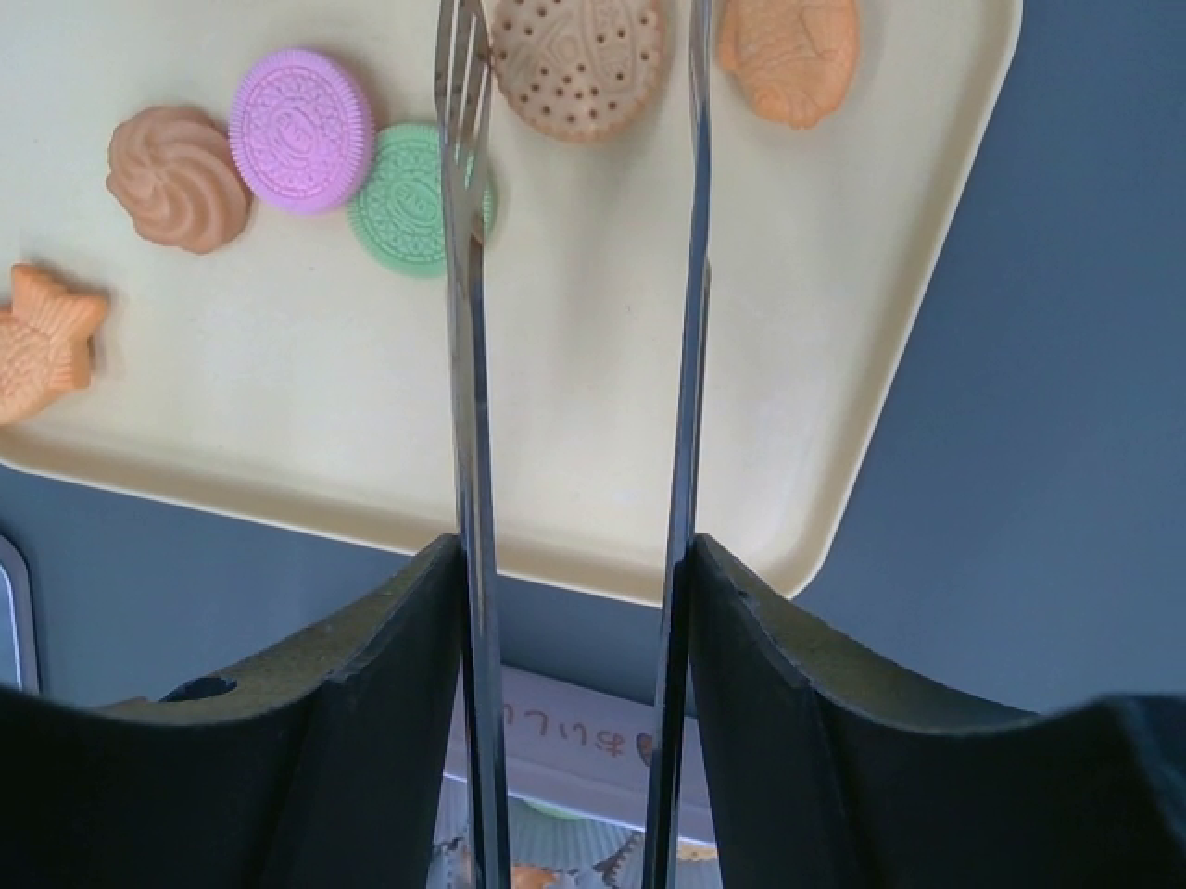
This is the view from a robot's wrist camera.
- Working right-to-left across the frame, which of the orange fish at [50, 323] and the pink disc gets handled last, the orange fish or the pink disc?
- the orange fish
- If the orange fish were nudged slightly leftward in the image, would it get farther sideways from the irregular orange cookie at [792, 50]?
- yes
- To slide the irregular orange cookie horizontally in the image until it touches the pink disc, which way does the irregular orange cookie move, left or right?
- left
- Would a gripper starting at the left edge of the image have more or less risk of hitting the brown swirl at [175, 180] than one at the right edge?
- more
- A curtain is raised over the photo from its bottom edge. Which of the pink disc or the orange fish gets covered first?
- the orange fish
